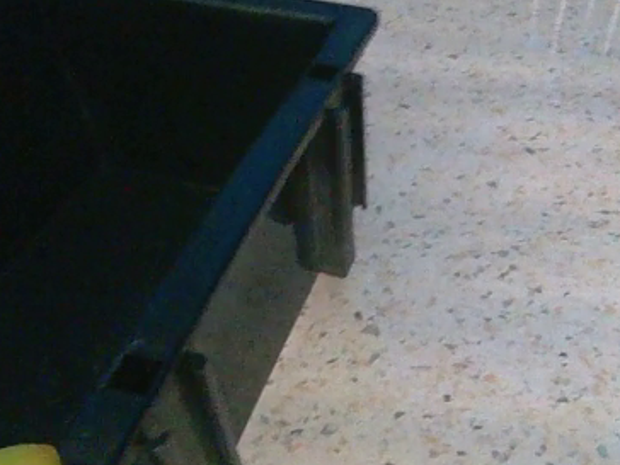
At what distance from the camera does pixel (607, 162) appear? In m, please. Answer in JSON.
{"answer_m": 0.253}
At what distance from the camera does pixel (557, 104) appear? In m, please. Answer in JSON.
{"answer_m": 0.281}
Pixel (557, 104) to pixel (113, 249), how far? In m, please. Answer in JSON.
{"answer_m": 0.190}
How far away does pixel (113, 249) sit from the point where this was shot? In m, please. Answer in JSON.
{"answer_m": 0.235}
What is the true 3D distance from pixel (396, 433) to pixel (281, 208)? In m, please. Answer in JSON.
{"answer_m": 0.070}
